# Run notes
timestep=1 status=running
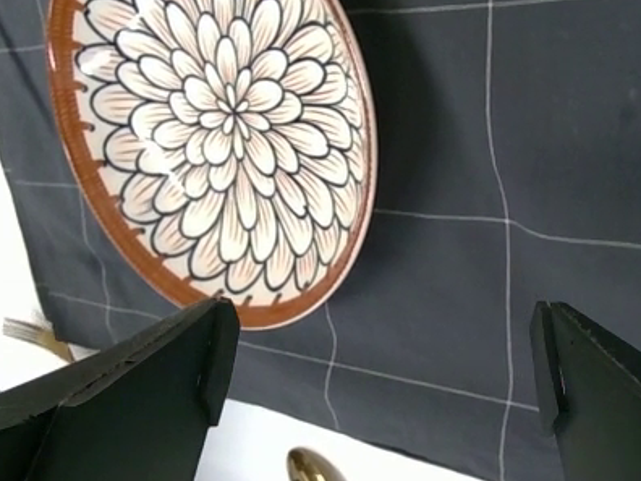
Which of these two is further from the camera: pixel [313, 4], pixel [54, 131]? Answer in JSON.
{"answer": "pixel [54, 131]"}
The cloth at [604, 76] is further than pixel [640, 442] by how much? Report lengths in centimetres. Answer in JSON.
{"answer_cm": 12.8}
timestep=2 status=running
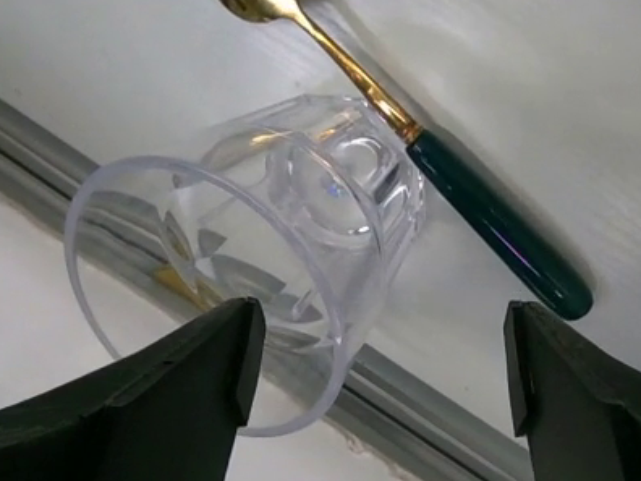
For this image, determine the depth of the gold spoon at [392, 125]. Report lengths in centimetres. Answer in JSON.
{"answer_cm": 20.6}
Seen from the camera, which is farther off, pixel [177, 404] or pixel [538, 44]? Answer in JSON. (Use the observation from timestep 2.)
{"answer": "pixel [538, 44]"}
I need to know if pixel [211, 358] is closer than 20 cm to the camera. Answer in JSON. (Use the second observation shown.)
{"answer": true}
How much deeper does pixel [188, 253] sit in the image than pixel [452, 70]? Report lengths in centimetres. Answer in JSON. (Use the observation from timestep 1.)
{"answer_cm": 11.4}
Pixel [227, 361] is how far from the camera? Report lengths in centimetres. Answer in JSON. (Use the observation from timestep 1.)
{"answer_cm": 15.8}
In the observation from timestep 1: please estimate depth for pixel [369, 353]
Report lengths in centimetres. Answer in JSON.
{"answer_cm": 32.5}
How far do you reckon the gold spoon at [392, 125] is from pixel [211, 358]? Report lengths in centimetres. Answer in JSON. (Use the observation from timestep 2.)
{"answer_cm": 11.0}
